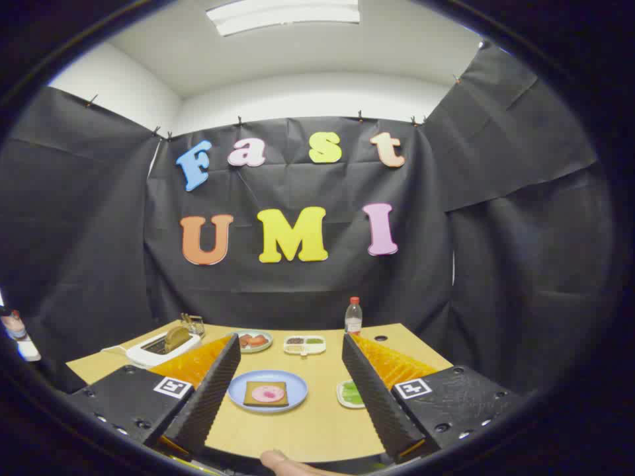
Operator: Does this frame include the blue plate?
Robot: yes
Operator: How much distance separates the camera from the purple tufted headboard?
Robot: There isn't a purple tufted headboard in this view.
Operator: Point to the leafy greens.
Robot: (x=352, y=394)
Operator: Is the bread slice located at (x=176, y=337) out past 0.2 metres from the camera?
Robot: yes
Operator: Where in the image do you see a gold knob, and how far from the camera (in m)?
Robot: This image doesn't seem to have a gold knob in it.
